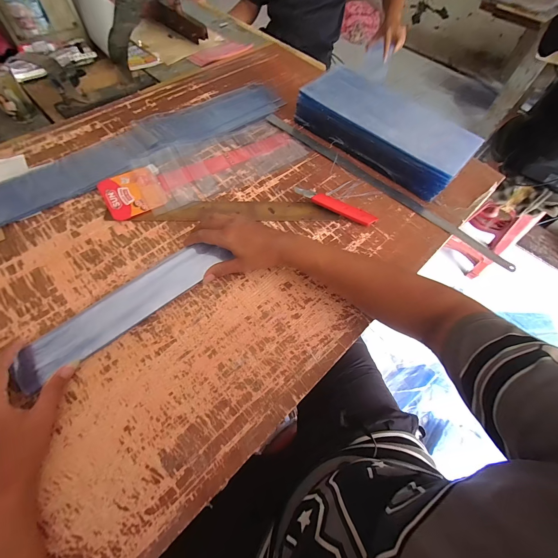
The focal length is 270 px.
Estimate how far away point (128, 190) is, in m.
0.507
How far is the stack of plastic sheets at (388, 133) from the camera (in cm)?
60.9
